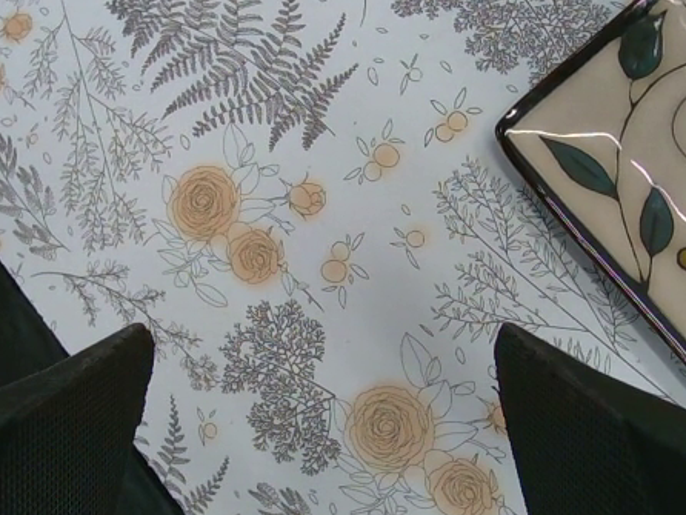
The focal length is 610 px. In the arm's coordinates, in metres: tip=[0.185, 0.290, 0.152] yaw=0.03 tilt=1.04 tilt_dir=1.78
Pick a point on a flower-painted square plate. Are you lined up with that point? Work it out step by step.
Flower-painted square plate: at (666, 143)
Where the gripper would land if lowered vertically: (411, 341)
Gap right in the picture ≈ 0.108 m
Gap up in the picture ≈ 0.081 m
Picture right, in the arm's axes = (cos(yaw), sin(yaw)) = (cos(0.03), sin(0.03)) = (1.000, 0.030)
Picture up, in the arm's axes = (-sin(yaw), cos(yaw)) = (-0.030, 1.000)
Move = gap right * picture right + gap up * picture up = 0.108 * (1.000, 0.030) + 0.081 * (-0.030, 1.000) = (0.106, 0.084) m
Target = tip + move = (0.185, 0.290) + (0.106, 0.084) = (0.291, 0.374) m
Distance to move = sqrt(0.106^2 + 0.084^2) = 0.135 m
Lined up (within 0.02 m)? 0.135 >= 0.02, so no
